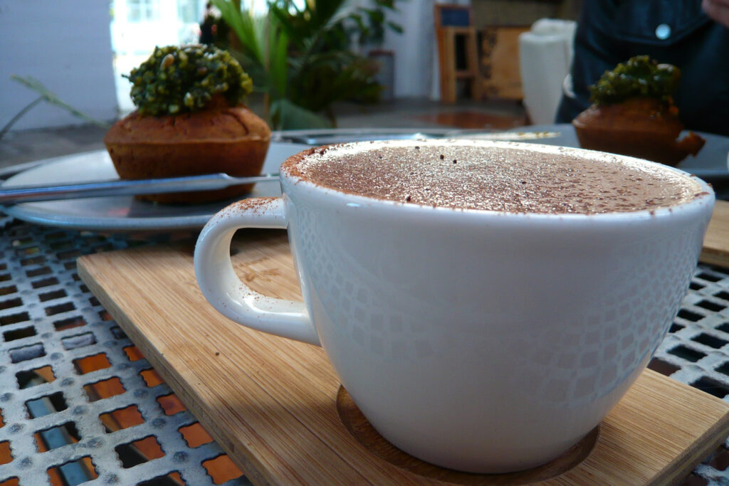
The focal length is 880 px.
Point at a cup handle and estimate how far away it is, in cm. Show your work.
Position in the image: (233, 285)
Endpoints: (218, 213), (278, 335)
Apparent size = sqrt((278 - 218)**2 + (335 - 213)**2) = 136 px
Actual size ~ 3.6 cm
Distance = focal length * actual size / apparent size = 880 * 3.6 / 136 = 23.3 cm
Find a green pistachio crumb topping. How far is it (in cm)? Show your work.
Position in the image: (187, 80)
Endpoints: (132, 85), (245, 73)
Apparent size = sqrt((245 - 132)**2 + (85 - 73)**2) = 114 px
Actual size ~ 5.3 cm
Distance = focal length * actual size / apparent size = 880 * 5.3 / 114 = 40.9 cm
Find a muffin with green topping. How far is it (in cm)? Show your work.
Position in the image: (189, 122)
Endpoints: (142, 198), (231, 55)
Apparent size = sqrt((231 - 142)**2 + (198 - 55)**2) = 168 px
Actual size ~ 7.8 cm
Distance = focal length * actual size / apparent size = 880 * 7.8 / 168 = 40.9 cm
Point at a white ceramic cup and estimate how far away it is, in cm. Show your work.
Position in the image: (468, 312)
Endpoints: (202, 286), (668, 326)
Apparent size = sqrt((668 - 202)**2 + (326 - 286)**2) = 468 px
Actual size ~ 9.9 cm
Distance = focal length * actual size / apparent size = 880 * 9.9 / 468 = 18.6 cm
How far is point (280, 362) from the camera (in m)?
0.244
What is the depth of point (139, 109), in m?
0.416
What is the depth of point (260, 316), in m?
0.231
